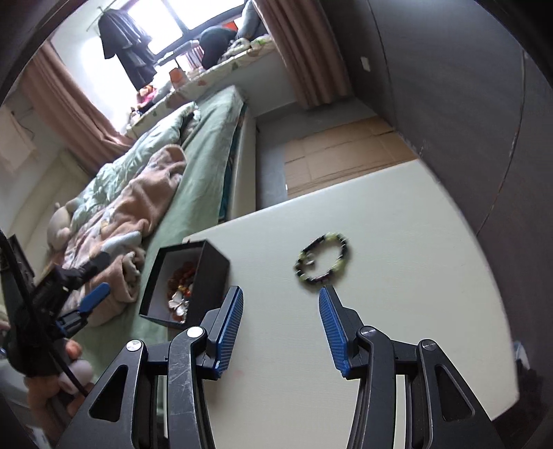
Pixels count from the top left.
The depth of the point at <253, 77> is 125.4 cm.
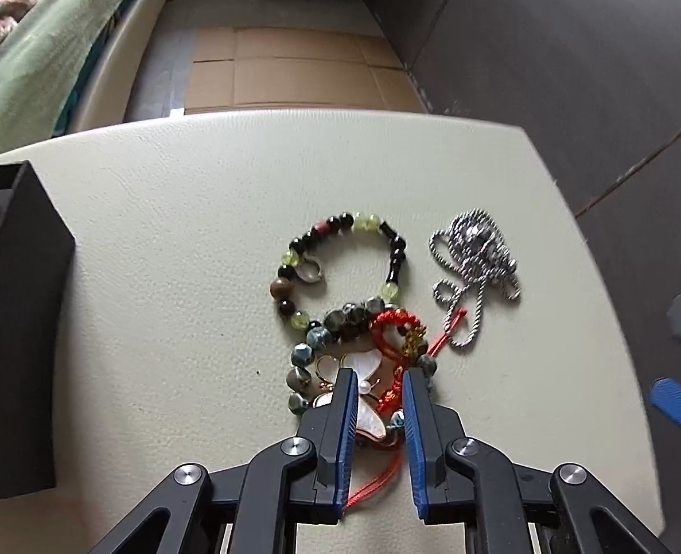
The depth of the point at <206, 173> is 17.0 cm.
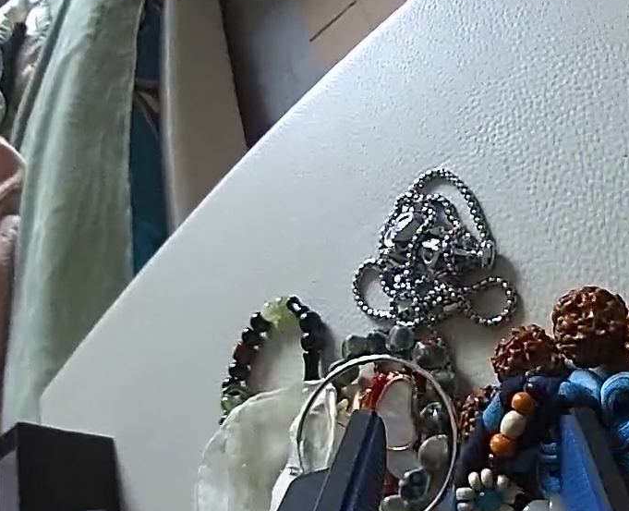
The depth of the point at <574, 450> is 9.0 cm.
